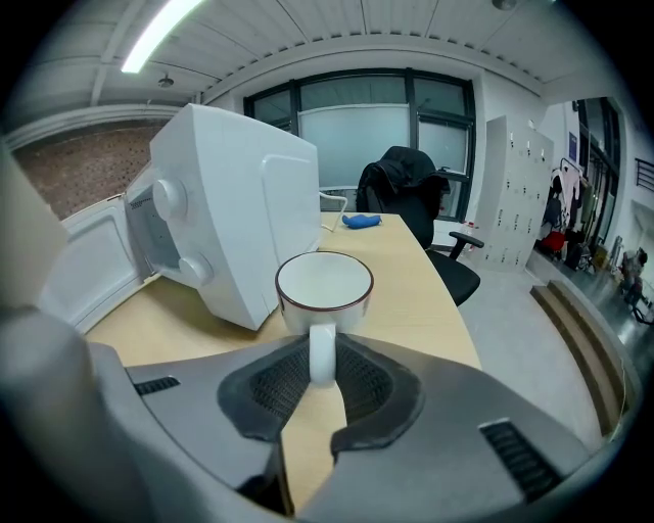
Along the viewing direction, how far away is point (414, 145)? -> 1.716 m
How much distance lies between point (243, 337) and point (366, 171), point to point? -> 0.913 m
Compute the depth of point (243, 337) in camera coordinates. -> 0.183 m
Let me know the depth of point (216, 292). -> 0.156 m
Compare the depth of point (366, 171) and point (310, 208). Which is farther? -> point (366, 171)
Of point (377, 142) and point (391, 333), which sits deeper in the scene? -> point (377, 142)
